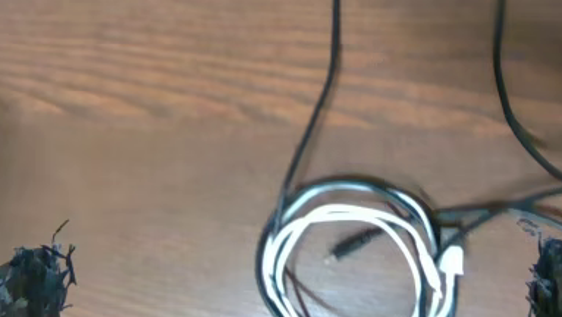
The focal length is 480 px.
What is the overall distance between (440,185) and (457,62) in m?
0.09

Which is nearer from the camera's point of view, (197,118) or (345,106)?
(345,106)

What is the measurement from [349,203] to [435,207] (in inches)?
2.21

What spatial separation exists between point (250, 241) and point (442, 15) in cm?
21.2

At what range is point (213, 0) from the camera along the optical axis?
38.8 centimetres

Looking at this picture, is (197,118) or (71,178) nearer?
(197,118)

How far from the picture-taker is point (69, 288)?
387 millimetres

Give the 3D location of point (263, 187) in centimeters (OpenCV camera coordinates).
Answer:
(-1.3, 2.0, 35.2)

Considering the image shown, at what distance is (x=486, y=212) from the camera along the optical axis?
0.998 feet

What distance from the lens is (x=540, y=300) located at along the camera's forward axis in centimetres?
8.8

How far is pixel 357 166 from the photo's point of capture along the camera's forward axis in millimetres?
333

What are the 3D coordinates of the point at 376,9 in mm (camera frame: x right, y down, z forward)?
(71, -111, 345)

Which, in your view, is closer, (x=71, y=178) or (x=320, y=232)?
(x=320, y=232)

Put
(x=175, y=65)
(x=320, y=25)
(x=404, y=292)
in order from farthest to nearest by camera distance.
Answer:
(x=175, y=65) > (x=320, y=25) > (x=404, y=292)

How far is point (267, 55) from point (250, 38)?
2.2 centimetres

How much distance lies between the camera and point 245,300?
1.126 ft

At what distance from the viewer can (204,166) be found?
0.37 meters

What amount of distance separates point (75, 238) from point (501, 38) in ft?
1.17

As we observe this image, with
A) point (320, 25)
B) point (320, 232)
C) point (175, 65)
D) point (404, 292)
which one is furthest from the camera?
point (175, 65)

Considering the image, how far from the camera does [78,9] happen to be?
1.408 feet

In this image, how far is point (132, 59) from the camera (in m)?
0.40

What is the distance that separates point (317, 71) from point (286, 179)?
84mm

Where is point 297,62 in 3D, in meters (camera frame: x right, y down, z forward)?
(0.013, -0.073, 0.358)
